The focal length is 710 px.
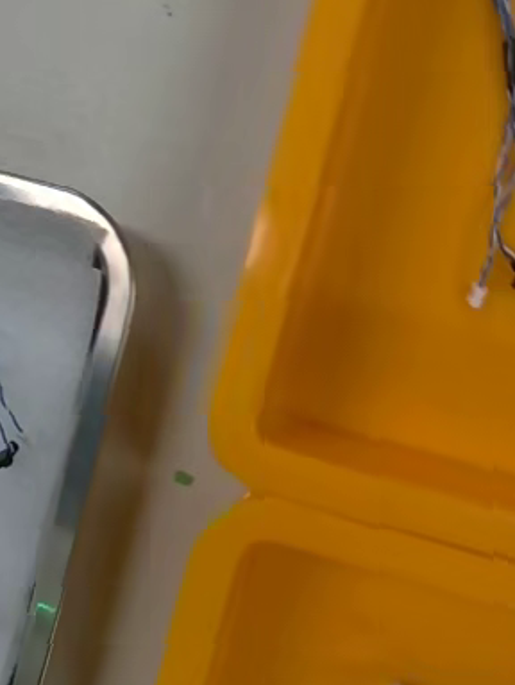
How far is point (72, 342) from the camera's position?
293 mm

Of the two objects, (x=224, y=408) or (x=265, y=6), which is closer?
(x=224, y=408)

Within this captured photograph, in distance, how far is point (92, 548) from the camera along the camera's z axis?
296 mm

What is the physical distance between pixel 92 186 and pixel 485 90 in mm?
159

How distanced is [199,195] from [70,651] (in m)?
0.204

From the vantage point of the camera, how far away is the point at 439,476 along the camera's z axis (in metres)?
0.243

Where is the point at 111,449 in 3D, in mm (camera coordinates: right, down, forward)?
(-62, 46, 296)

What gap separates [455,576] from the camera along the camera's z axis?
0.218 metres

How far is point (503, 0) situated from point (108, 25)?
0.154m

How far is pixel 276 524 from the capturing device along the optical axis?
0.732 feet

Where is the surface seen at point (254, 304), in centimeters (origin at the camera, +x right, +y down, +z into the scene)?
(-0.1, -1.1, 22.5)

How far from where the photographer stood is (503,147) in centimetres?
28.1

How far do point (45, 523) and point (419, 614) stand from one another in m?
0.160

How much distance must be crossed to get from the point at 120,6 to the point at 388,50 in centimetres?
11.0

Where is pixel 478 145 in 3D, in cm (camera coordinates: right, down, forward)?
(8.4, -7.4, 28.3)

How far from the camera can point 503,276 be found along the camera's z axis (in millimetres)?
281

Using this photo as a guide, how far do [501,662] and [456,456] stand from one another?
86 mm

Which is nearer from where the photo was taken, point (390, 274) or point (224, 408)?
point (224, 408)

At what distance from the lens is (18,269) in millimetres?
298

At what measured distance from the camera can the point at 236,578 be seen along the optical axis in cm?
22.8
